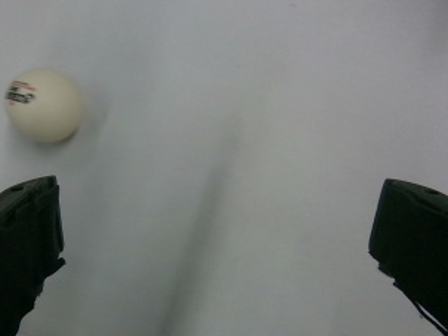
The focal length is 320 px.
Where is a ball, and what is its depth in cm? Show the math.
Pixel: (43, 95)
Edge pixels: (44, 70), (44, 141)
Size in pixels = 141 - 70 = 71 px
True size ≈ 3.7 cm
Distance = focal length * true size / size in pixels = 320 * 3.7 / 71 = 16.7 cm
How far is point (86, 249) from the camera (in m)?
0.190
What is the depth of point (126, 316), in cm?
18.6
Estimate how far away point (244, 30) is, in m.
0.203
